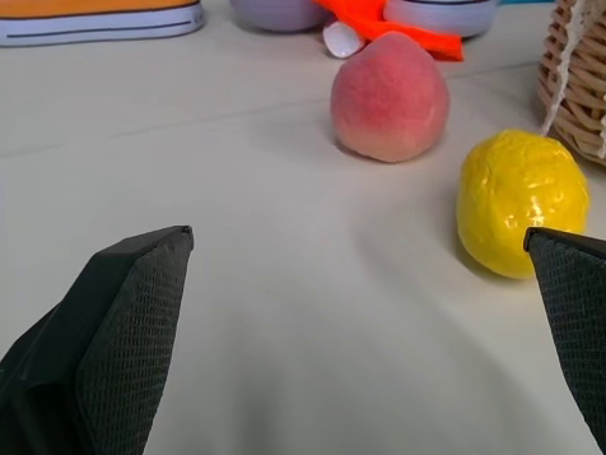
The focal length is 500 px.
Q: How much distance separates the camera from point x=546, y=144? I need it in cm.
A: 20.2 cm
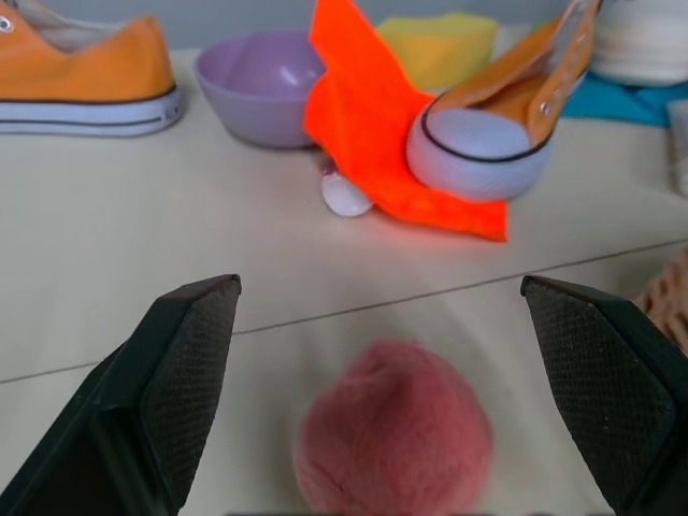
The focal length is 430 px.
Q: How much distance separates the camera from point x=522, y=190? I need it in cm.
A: 27.8 cm
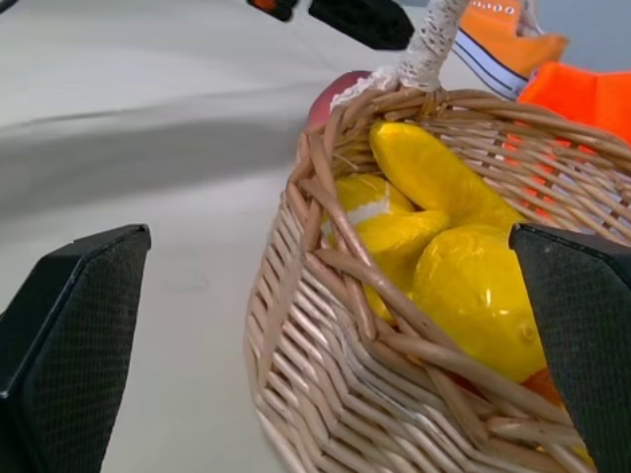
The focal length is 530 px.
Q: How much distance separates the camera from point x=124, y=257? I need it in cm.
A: 8.7 cm
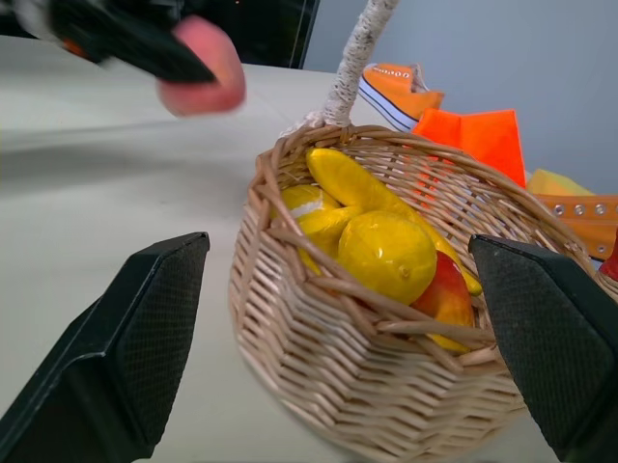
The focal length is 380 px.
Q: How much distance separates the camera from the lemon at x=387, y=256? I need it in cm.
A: 18.7 cm
